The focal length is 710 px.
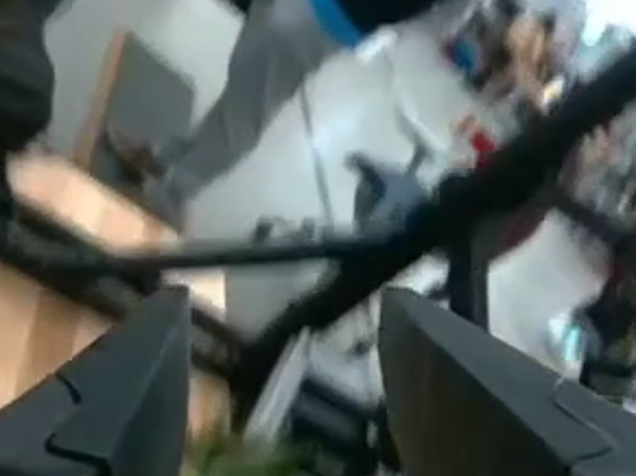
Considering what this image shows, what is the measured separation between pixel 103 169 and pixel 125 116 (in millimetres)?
370

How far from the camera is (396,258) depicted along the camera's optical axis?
0.657 m

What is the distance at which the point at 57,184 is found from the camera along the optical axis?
0.718 meters

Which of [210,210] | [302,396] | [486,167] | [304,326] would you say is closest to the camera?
[486,167]

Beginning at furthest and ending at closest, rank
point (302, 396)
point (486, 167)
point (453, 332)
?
point (302, 396) > point (486, 167) > point (453, 332)

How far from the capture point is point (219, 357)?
72.3cm

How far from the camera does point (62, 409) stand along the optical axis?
0.066m

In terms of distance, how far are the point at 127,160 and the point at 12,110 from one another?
1.829 meters

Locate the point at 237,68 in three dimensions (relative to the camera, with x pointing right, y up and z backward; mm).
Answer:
(-249, 516, -2121)

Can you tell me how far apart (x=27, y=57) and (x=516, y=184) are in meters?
0.402

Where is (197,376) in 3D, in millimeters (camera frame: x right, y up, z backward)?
(-122, -139, -709)

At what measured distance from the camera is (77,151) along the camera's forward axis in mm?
2179

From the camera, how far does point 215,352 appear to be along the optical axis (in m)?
0.722

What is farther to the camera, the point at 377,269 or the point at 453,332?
the point at 377,269

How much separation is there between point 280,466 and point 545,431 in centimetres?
49.7

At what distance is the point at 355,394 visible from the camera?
892mm

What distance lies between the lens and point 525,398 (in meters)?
0.074

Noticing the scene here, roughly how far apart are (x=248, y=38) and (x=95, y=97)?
27.80 inches

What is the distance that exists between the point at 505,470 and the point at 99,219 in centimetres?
71.3

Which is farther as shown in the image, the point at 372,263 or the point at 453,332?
the point at 372,263

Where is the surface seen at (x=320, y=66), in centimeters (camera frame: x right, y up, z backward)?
(0.2, 51.7, -212.5)

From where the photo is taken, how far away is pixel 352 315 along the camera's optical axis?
2.284 feet
